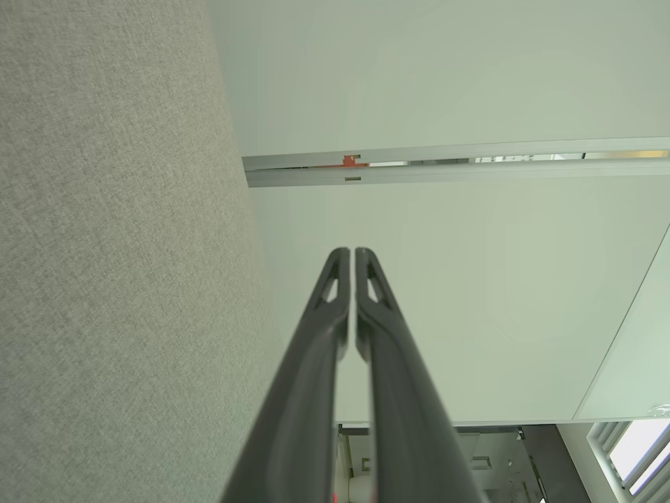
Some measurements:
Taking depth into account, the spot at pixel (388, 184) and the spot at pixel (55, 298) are sixty-six centimetres apart.
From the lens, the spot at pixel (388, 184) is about seventy-five centimetres away.
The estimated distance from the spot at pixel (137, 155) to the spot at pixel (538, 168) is seventy-six centimetres.
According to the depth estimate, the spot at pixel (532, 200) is seventy-five centimetres from the camera.
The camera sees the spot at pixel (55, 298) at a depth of sixteen centimetres.
